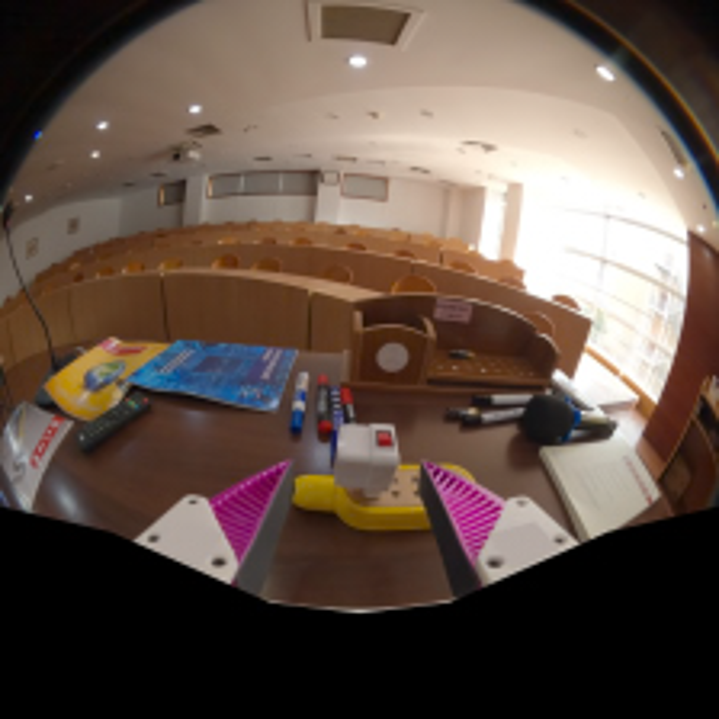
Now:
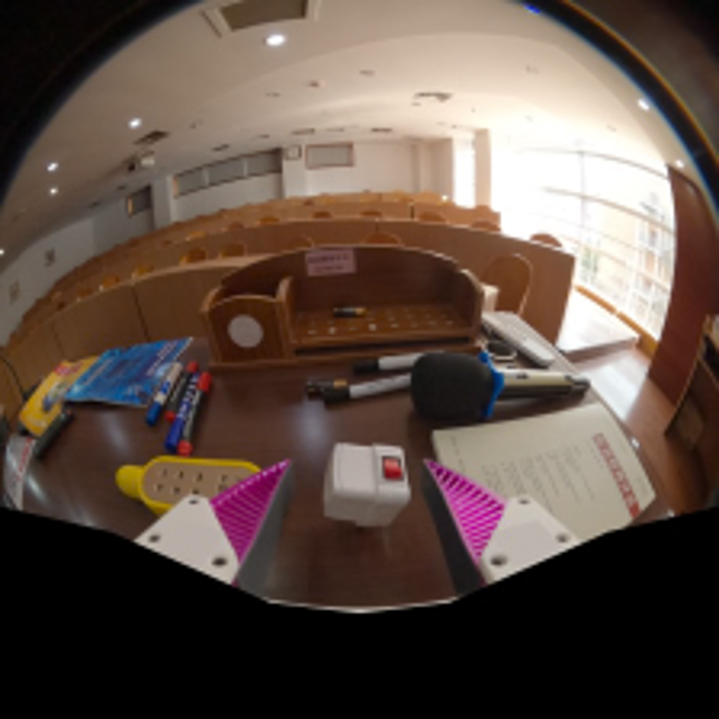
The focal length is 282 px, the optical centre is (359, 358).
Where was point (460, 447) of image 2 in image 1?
[559, 459]
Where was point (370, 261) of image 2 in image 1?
[480, 315]
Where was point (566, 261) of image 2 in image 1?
[583, 323]
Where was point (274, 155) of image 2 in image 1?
[311, 176]
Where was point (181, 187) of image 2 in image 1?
[214, 190]
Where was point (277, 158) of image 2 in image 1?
[314, 180]
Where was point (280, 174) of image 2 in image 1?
[315, 197]
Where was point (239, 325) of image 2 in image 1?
[389, 351]
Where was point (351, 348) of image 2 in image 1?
[468, 384]
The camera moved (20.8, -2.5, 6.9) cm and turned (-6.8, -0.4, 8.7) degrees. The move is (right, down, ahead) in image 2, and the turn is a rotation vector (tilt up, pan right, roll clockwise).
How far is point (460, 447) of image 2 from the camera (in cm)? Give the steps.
Match in image 1: (559, 459)
Lens distortion: too large to triangulate
Depth ≈ 25.2 cm
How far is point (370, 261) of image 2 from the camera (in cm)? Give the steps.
Match in image 1: (480, 315)
Lens distortion: too large to triangulate
Depth ≈ 43.2 cm
